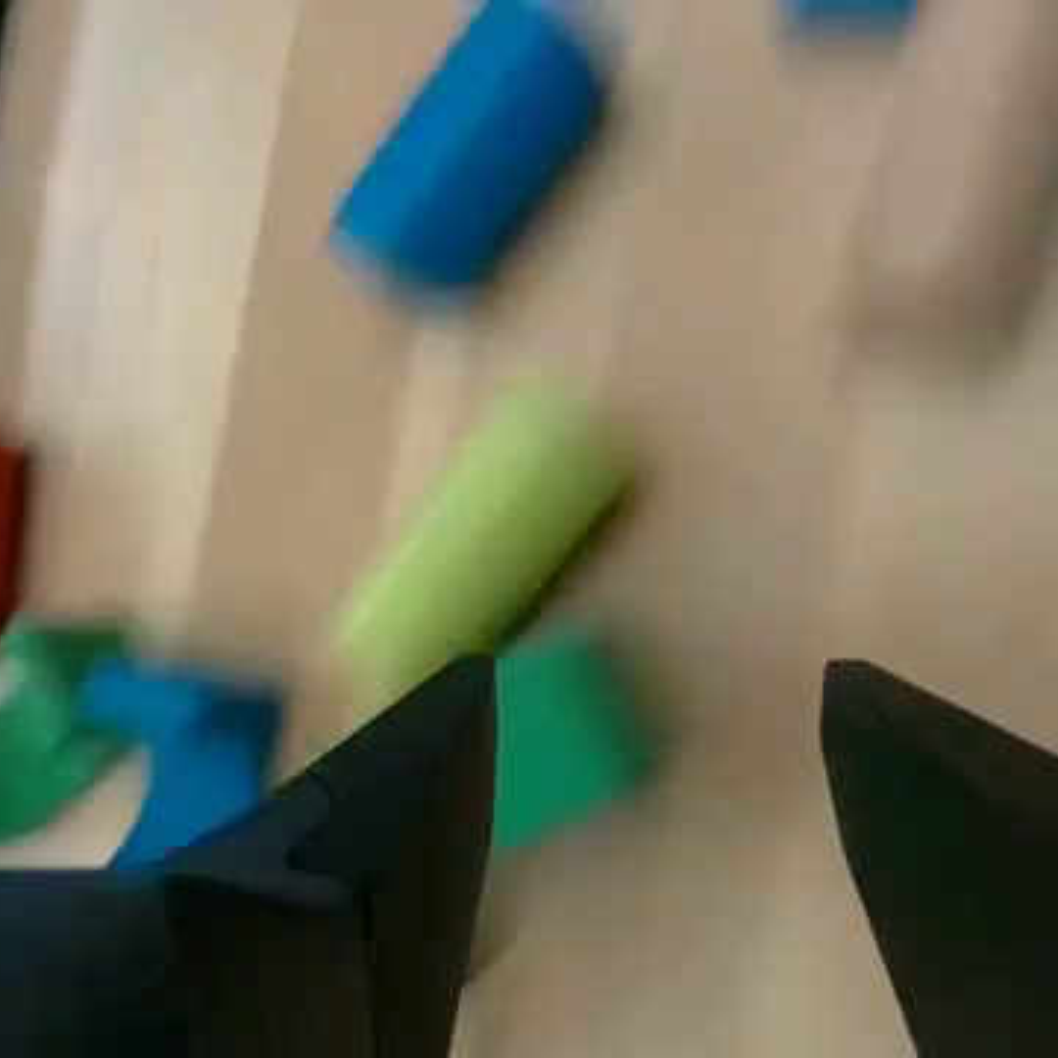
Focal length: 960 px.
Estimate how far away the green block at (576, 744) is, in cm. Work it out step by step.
Real size: about 3.1 cm
Opposite edges: (576, 627), (576, 821)
Size in the image = 821 - 627 = 194 px
Distance from the camera = focal length * real size / size in the image = 960 * 3.1 / 194 = 15.3 cm
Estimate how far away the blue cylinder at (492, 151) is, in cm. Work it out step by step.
Real size: about 3.3 cm
Opposite edges: (412, 96), (555, 195)
Size in the image = sqrt((555 - 412)^2 + (195 - 96)^2) = 174 px
Distance from the camera = focal length * real size / size in the image = 960 * 3.3 / 174 = 18.2 cm
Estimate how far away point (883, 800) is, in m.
0.088
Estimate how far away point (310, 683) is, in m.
0.209
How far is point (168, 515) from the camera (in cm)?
22.7
